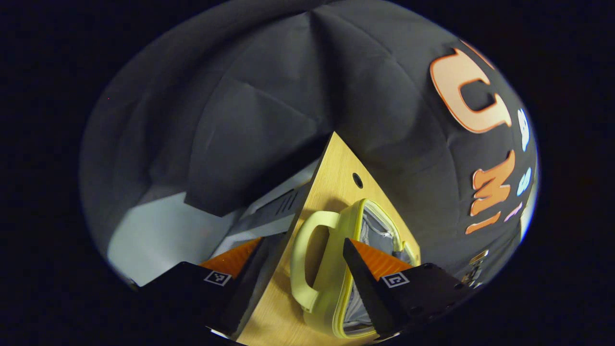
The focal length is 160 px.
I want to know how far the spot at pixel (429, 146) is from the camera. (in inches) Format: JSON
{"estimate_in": 14.5}

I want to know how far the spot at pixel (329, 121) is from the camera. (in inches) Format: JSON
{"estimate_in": 17.4}

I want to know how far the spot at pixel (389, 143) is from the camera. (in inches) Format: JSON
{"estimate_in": 16.9}

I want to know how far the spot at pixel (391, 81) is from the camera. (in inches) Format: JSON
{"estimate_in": 11.2}

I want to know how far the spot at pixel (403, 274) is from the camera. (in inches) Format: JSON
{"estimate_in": 2.5}

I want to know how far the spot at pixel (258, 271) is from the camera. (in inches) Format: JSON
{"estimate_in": 4.1}

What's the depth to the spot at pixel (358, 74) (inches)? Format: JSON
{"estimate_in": 11.9}

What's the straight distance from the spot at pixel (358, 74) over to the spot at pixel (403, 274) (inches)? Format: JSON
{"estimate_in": 17.5}

